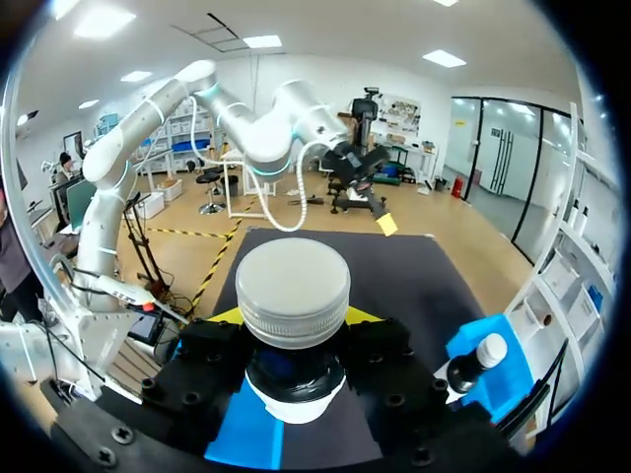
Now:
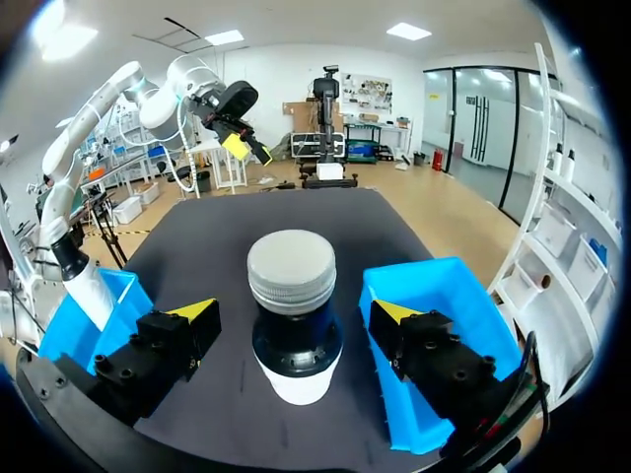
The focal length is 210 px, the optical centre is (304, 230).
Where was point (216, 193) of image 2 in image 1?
[243, 201]
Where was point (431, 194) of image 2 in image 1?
[451, 223]
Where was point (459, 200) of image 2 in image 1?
[476, 231]
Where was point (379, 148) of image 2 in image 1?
[403, 169]
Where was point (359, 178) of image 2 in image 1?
[386, 202]
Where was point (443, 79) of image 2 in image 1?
[470, 106]
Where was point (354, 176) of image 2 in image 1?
[382, 199]
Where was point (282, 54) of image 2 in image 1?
[317, 65]
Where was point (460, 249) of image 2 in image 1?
[475, 281]
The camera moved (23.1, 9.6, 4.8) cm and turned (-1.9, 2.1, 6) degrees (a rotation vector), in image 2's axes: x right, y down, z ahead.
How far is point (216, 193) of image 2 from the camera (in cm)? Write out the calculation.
Match in image 1: (243, 201)
Lens distortion: too large to triangulate
Depth by eye ≈ 259.9 cm
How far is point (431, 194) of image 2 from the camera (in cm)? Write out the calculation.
Match in image 1: (451, 223)
Lens distortion: too large to triangulate
Depth by eye ≈ 249.5 cm
